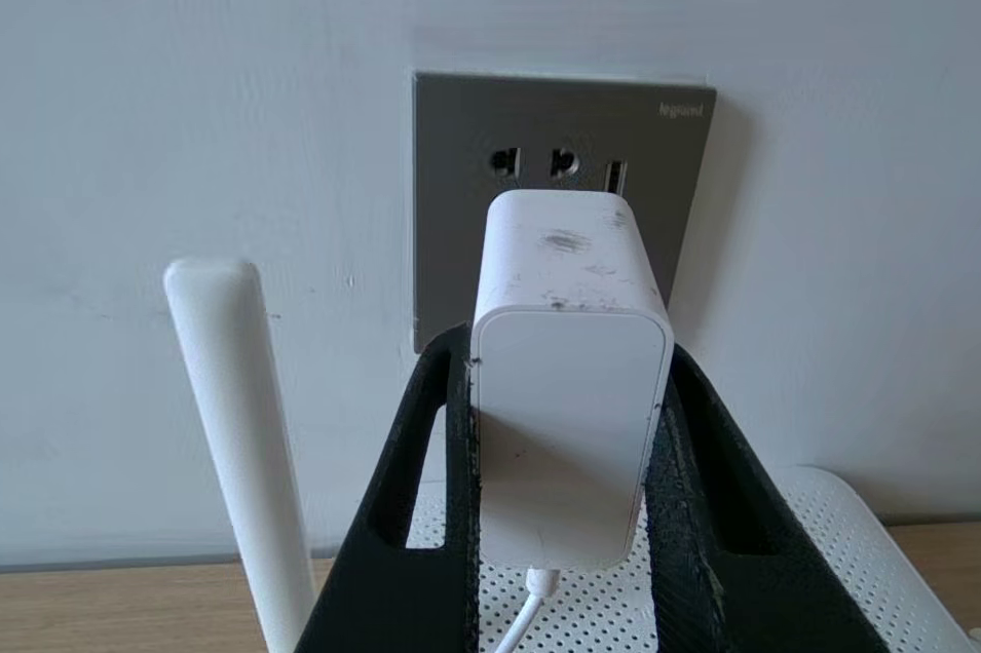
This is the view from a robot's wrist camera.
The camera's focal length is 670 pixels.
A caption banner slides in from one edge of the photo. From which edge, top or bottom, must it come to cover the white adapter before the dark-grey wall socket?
bottom

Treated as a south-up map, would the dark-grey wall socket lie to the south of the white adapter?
yes

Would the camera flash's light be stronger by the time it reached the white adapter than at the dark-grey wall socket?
yes

